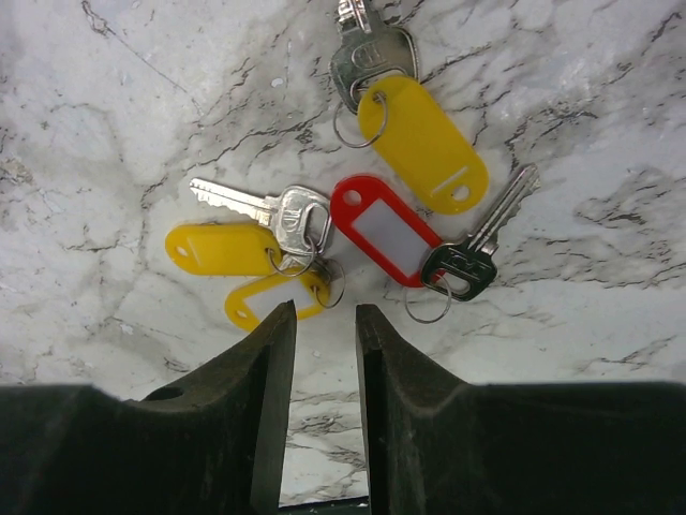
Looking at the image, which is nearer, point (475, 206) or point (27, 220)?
point (475, 206)

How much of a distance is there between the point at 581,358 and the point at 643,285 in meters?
0.037

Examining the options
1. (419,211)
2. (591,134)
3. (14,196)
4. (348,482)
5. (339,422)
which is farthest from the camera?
(348,482)

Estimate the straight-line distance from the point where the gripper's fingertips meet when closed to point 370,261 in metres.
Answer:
0.024

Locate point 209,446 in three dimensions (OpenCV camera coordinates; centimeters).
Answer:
(-1.7, 2.3, 5.2)

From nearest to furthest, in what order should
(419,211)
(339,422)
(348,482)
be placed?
(419,211)
(339,422)
(348,482)

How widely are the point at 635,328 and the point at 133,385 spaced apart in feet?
0.764

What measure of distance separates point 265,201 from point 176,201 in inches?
1.41

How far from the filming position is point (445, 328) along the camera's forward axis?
0.539 feet

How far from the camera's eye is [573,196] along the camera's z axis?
0.421ft

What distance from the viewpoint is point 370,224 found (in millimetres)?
143

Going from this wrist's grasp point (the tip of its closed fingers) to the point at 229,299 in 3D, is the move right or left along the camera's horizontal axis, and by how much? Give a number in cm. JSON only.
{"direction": "left", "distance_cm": 4.1}

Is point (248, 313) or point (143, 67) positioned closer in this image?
point (143, 67)

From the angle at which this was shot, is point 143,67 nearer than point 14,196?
Yes

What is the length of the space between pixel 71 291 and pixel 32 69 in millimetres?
97

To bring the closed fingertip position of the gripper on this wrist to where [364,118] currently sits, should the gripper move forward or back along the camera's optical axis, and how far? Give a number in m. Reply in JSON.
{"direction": "back", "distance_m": 0.025}

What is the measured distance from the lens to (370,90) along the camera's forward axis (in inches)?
4.74

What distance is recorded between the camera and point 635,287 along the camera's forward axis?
140mm

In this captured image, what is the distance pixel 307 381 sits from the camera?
19.5 cm

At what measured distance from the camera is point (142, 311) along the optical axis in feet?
0.628

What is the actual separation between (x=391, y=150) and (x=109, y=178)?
0.347 feet

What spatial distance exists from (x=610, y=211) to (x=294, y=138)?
3.98 inches

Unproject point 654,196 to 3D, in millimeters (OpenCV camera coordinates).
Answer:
(92, -19, 124)

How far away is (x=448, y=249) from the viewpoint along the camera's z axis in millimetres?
142

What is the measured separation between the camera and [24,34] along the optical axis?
0.438 ft

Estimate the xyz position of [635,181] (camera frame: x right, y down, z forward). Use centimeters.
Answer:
(8.5, -2.3, 12.3)

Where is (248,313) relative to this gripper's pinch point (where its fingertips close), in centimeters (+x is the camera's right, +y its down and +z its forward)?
(-3.4, 0.5, 2.8)
